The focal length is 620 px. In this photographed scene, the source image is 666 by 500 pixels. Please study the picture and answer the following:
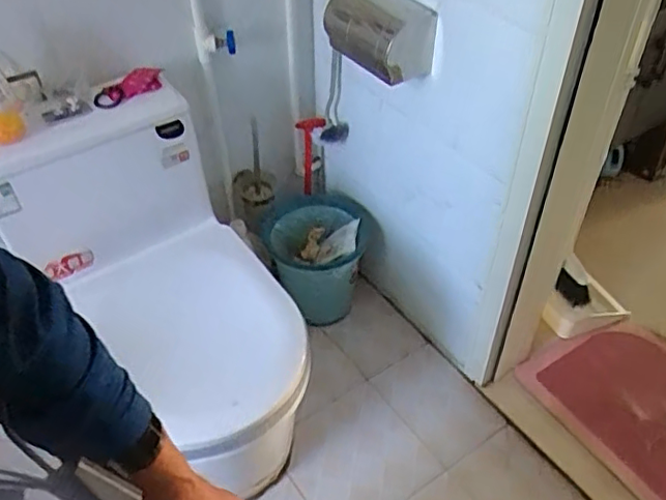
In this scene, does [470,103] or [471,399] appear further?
[471,399]

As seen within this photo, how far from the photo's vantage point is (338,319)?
5.465 ft

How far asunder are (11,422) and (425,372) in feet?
4.12

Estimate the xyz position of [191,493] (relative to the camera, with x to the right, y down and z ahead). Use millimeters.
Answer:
(-123, 211, 548)

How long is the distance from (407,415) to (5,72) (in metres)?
1.13

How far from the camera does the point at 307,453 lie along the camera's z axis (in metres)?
1.46

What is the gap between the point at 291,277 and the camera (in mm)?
1630

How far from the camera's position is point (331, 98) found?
155.4cm

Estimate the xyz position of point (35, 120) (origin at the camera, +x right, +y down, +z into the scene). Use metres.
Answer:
(-0.572, -0.250, 1.223)

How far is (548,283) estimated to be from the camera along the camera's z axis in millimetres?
1643

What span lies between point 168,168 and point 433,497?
0.93 metres

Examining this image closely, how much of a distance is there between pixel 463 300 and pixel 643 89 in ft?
3.08

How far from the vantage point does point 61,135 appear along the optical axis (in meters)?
1.24

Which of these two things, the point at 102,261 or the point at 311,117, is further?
the point at 311,117

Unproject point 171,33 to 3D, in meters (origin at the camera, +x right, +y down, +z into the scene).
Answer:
(-0.338, -0.453, 1.316)

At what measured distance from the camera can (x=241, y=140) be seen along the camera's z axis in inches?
62.67

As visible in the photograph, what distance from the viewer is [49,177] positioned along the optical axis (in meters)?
1.23

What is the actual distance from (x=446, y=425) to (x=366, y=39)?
0.90 meters

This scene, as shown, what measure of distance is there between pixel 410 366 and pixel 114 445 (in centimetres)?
118.7

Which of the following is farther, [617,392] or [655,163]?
[655,163]

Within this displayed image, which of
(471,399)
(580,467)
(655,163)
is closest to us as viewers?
(580,467)

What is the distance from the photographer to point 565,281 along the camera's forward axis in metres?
1.57

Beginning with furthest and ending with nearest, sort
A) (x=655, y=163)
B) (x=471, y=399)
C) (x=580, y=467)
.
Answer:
(x=655, y=163) → (x=471, y=399) → (x=580, y=467)
